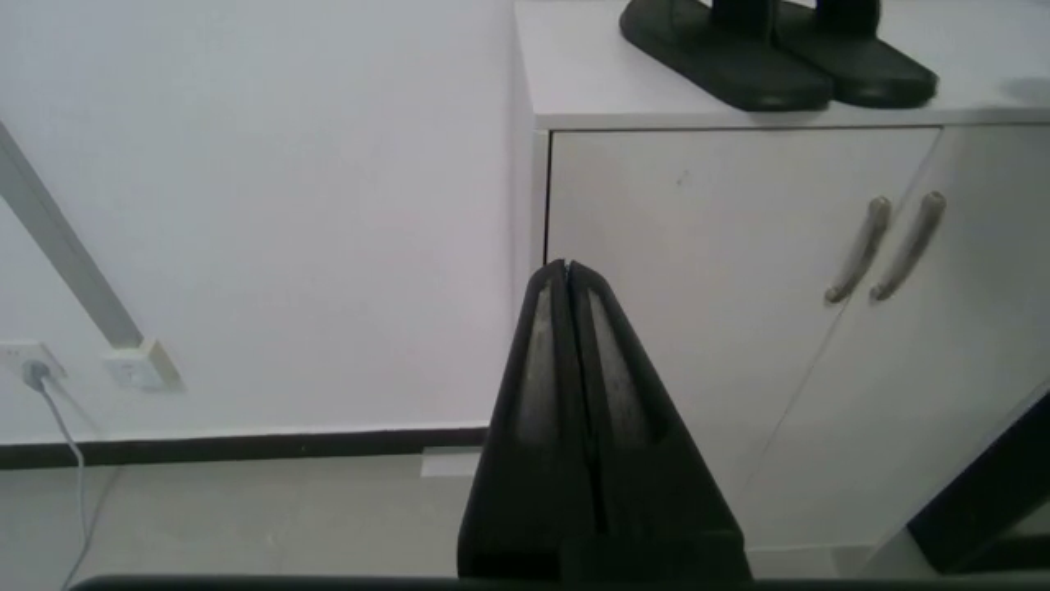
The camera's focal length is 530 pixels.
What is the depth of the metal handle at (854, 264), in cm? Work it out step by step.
Physical span ≈ 8.1 cm
Edge pixels: (836, 302), (887, 199)
Span in pixels = √((887 − 836)² + (302 − 199)²) = 115 px
Distance = focal length × physical span / span in pixels = 530 × 8.1 / 115 = 37.3 cm
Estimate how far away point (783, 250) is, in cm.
36.1
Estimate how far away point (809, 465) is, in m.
0.539
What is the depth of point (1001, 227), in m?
0.370
